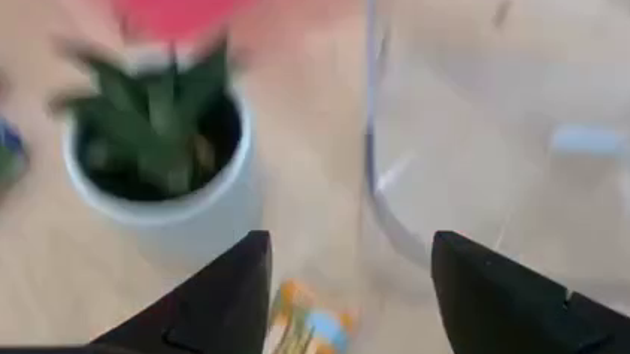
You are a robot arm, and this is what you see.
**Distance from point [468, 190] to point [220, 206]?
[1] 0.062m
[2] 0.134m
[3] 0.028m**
2

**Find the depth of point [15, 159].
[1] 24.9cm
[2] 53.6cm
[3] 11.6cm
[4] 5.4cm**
1

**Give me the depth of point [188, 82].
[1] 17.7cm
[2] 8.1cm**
1

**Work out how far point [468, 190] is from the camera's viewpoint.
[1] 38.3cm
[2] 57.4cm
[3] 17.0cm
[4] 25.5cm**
4

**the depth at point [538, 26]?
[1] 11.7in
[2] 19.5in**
1

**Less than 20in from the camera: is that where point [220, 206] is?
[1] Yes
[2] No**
1

